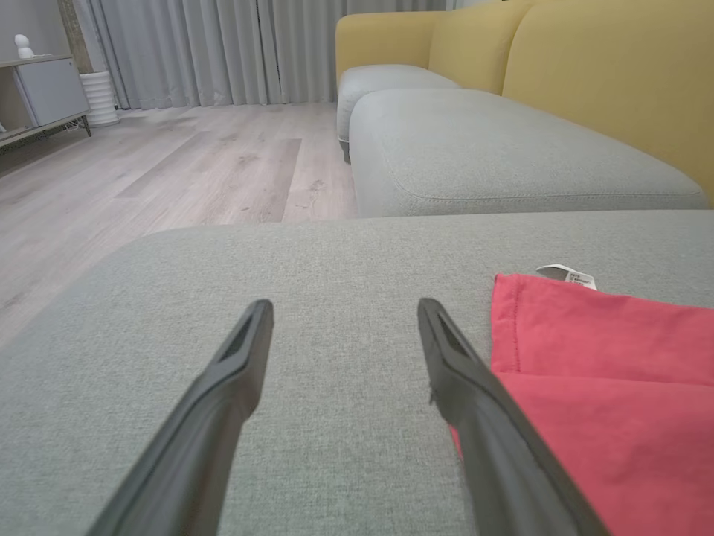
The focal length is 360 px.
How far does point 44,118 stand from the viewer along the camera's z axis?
1.974 meters

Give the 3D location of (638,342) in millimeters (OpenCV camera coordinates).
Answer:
(175, 46, 225)

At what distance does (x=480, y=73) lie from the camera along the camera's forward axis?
1.671 meters

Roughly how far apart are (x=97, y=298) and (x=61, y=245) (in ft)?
3.650

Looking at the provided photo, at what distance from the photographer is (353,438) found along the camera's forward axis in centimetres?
18.1

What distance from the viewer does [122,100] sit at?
10.602 ft

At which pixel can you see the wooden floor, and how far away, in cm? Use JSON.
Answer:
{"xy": [91, 184], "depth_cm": 160.7}

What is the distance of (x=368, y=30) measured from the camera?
2.560m

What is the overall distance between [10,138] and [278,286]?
2336 millimetres

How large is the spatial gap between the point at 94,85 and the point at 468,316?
127.41 inches

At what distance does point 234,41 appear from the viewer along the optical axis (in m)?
3.121

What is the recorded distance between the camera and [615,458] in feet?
0.524

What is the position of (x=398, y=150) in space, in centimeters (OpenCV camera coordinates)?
(8.3, -23.9, 75.4)

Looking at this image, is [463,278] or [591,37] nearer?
[463,278]

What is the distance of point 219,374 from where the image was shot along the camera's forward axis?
75 millimetres

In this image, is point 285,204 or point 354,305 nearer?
point 354,305

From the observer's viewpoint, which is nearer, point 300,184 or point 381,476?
point 381,476

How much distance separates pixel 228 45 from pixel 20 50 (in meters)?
1.545
